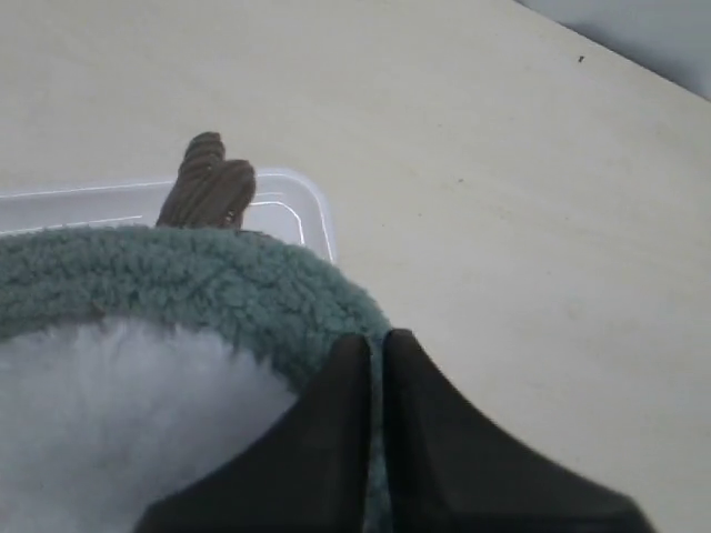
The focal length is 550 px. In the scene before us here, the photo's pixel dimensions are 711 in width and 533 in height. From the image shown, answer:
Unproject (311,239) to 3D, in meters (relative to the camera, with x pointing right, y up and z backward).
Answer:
(-0.026, 0.003, -0.332)

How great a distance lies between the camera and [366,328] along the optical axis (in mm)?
139

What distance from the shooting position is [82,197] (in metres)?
0.286

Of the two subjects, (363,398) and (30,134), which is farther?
(30,134)

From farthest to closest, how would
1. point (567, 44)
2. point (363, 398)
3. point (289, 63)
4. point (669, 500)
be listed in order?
point (567, 44) > point (669, 500) > point (289, 63) > point (363, 398)

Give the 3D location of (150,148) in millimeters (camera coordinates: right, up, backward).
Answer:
(-113, 53, -306)

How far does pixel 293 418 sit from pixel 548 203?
1.224 ft

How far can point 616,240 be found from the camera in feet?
1.428

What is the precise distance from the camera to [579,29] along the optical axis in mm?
469

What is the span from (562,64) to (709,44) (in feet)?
0.416

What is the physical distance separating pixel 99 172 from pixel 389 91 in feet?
0.634

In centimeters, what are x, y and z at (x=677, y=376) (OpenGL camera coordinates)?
(25.2, -10.3, -43.1)

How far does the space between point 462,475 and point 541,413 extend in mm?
344

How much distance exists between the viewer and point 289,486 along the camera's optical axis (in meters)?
0.061

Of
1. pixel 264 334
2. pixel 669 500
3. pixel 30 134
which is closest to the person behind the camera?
pixel 264 334

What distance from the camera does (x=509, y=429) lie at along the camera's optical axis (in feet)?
1.188

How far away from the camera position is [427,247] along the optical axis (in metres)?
0.365

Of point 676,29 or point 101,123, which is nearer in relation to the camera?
point 101,123

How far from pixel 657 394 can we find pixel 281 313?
385 millimetres

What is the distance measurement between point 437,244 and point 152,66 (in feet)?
0.677

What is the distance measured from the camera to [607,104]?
0.463 m

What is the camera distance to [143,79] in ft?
1.024

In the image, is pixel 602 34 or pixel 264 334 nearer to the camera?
pixel 264 334
